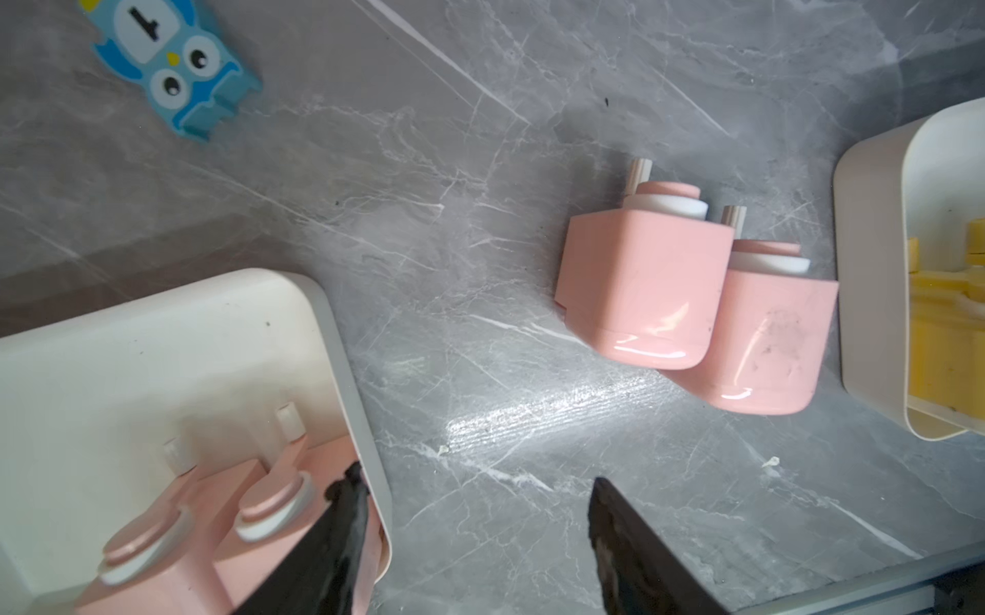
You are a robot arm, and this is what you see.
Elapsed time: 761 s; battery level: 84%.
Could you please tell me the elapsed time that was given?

The elapsed time is 761 s.

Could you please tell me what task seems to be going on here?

Sorting objects into bins by colour.

tool tip to the blue owl block located at x=170, y=65, distance please
Give it in centimetres. Tell me briefly.

23.6 centimeters in a straight line.

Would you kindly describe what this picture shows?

A gripper is above a grey marbled surface with two glossy pink objects, a blue owl-shaped item, a white bin holding more pink objects and another white bin holding yellow ones.

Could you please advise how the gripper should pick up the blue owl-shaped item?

Grip it gently by its sides.

